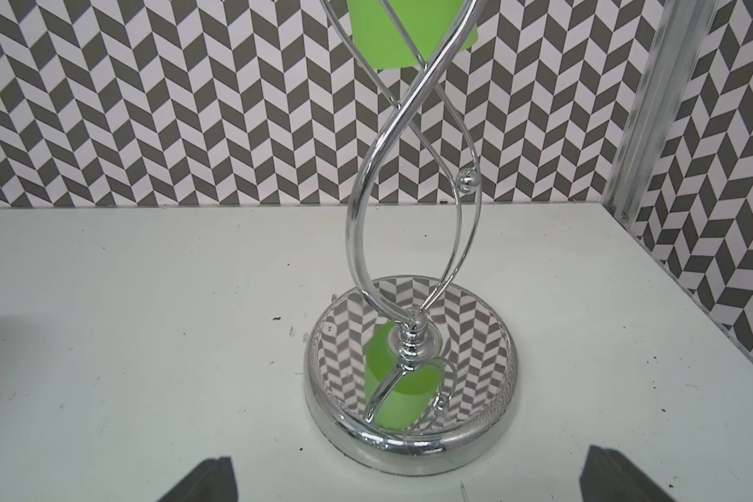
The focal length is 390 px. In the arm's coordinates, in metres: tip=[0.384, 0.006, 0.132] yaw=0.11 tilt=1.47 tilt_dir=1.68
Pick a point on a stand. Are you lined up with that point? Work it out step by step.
Stand: pixel (407, 445)
Going straight down, the gripper lands: below the image
Gap right in the image ~ 0.010 m
Gap up in the image ~ 0.067 m
Image right, in the arm's axes = (cos(yaw), sin(yaw)) = (cos(0.11), sin(0.11)) = (0.994, 0.110)
Image up, in the arm's axes = (-sin(yaw), cos(yaw)) = (-0.110, 0.994)
Move = gap right * image right + gap up * image up = 0.010 * (0.994, 0.110) + 0.067 * (-0.110, 0.994) = (0.003, 0.068) m
Target = tip + move = (0.384, 0.006) + (0.003, 0.068) = (0.387, 0.074) m
Distance to move = sqrt(0.003**2 + 0.068**2) = 0.068 m
Lined up (within 0.02 m)? 0.068 >= 0.02, so no
